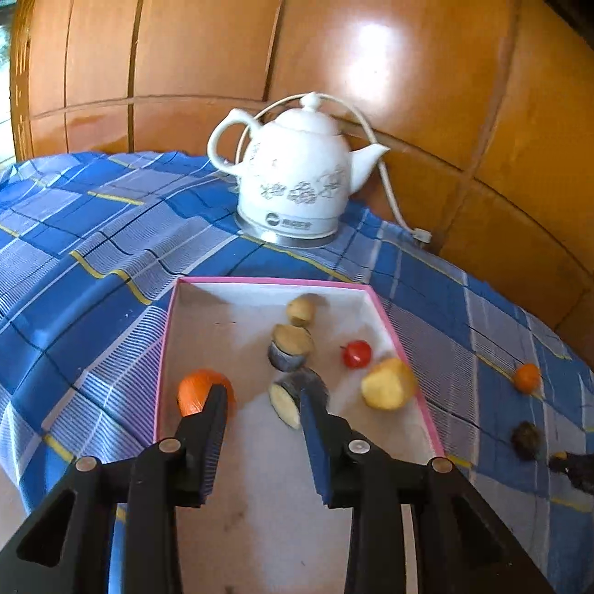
To place the pink-rimmed white box at (219,280) at the red fruit at (357,353), which direction across the image would it travel, left or right?
Answer:
right
In image coordinates, is the pink-rimmed white box at (219,280) located right or left of the yellow fruit at (387,389)?
Answer:
left
What is the camera-frame offset (left/right, up/down, forward/back) of the pink-rimmed white box at (219,280) relative to the white electric kettle at (294,182)?
Answer:
left: 7.5 cm; down: 12.3 cm; back: 5.0 cm
Vertically in the image, from the small tan fruit at (300,309) to the white electric kettle at (294,182): up or down?
Answer:
up
Does the small tan fruit at (300,309) measure less than 1 cm in width?
Answer:
no
In the camera's frame, what displacement brings the yellow fruit at (387,389) to where the small tan fruit at (300,309) is? Give left/right, up/down and forward/back.
Answer:
left: 5.8 cm; up: 6.0 cm; forward: 5.9 cm
